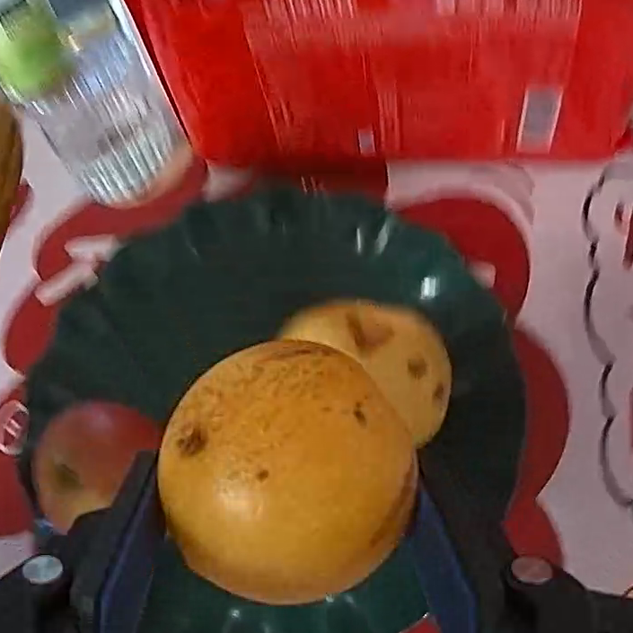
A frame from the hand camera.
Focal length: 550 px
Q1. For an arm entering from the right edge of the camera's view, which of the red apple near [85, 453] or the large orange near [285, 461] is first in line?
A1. The large orange

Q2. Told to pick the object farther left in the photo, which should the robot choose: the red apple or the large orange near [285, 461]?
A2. The red apple

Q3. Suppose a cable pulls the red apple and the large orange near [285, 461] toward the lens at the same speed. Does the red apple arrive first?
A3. No

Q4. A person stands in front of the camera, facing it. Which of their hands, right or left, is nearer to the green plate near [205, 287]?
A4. Right

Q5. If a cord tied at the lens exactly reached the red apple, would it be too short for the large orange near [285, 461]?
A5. No

